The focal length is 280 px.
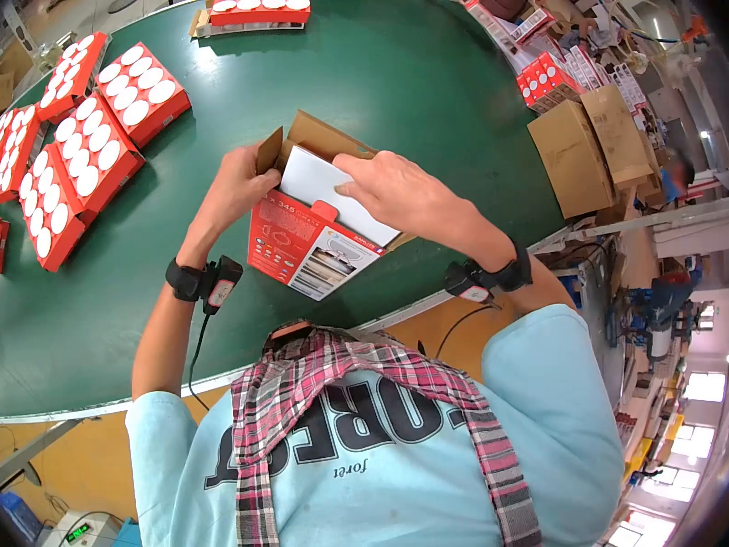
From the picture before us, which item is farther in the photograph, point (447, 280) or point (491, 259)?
point (447, 280)

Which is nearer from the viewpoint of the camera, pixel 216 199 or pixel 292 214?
pixel 216 199

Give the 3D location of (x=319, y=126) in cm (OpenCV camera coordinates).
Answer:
(-5.0, -16.8, 28.7)

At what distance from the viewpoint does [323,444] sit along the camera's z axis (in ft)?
0.608

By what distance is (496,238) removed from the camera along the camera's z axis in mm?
245

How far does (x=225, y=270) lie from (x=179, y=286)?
0.209 ft

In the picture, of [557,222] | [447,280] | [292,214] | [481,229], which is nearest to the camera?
[481,229]

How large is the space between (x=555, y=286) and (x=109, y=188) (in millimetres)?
859

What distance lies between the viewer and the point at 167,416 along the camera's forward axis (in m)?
0.202

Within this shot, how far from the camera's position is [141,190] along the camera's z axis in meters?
0.500

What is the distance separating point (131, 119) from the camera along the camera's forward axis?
408mm

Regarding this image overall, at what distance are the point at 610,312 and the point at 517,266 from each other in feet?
4.555

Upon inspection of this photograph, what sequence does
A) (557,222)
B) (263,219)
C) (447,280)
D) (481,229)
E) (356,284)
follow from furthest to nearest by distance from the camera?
(557,222), (356,284), (263,219), (447,280), (481,229)

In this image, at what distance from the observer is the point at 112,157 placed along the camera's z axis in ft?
1.266

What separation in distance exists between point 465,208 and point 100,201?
741 millimetres

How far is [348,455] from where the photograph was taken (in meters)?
0.179

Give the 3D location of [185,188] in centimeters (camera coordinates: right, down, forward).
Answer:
(-42.7, -20.2, 55.0)

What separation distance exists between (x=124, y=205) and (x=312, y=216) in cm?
54.1

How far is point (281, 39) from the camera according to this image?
61.4 cm

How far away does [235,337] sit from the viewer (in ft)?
1.955

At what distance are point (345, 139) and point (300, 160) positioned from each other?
6.7 cm

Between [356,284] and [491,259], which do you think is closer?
[491,259]

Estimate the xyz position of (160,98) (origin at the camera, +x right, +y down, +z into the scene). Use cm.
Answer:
(-47.4, -40.9, 43.0)
